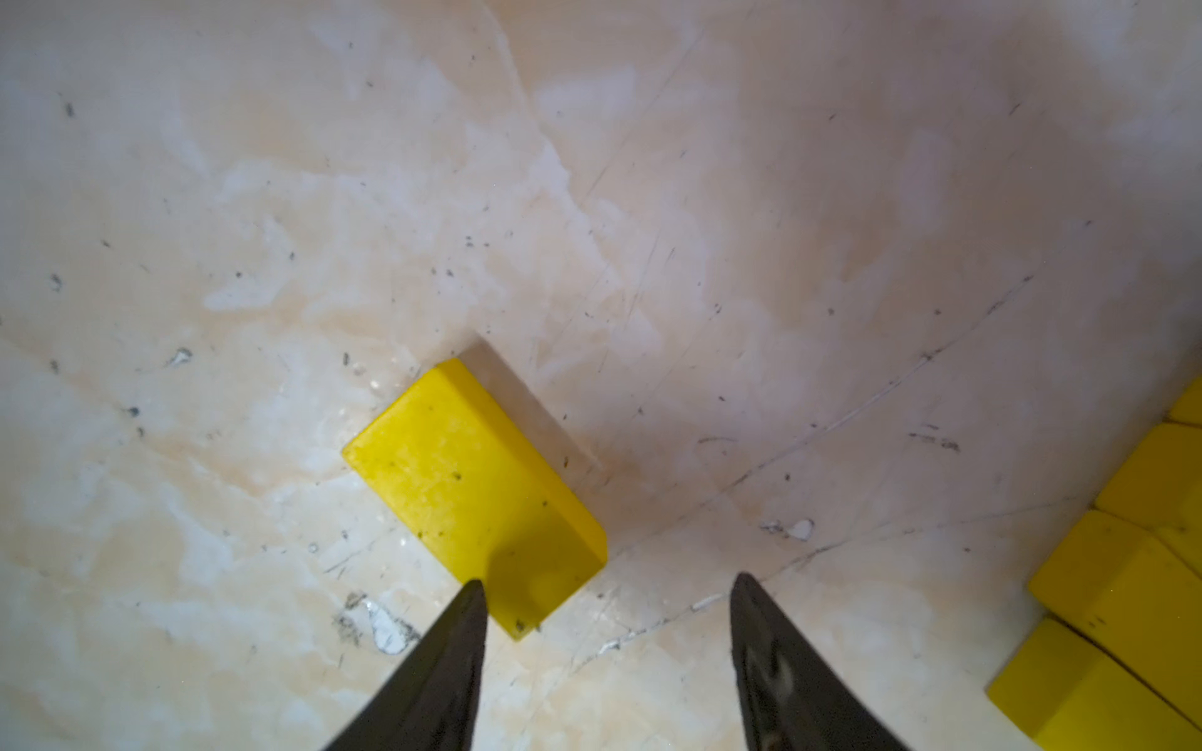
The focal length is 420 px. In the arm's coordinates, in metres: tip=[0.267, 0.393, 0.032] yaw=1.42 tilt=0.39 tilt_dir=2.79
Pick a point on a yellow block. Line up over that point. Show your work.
Yellow block: at (467, 482)
Spot straight below the gripper: (600, 590)
Gap right in the picture ≈ -0.031 m
Gap up in the picture ≈ 0.027 m
Picture right, in the arm's axes = (cos(yaw), sin(yaw)) = (cos(1.42), sin(1.42)) = (0.150, 0.989)
Picture up, in the arm's axes = (-sin(yaw), cos(yaw)) = (-0.989, 0.150)
Move = gap right · picture right + gap up · picture up = -0.031 · (0.150, 0.989) + 0.027 · (-0.989, 0.150) = (-0.031, -0.027) m
Goal = tip + move = (0.267, 0.393) + (-0.031, -0.027) = (0.236, 0.366) m
Distance to move = √((-0.031)² + (-0.027)²) = 0.041 m
Already lined up (within 0.02 m)? 0.041 ≥ 0.02, so no
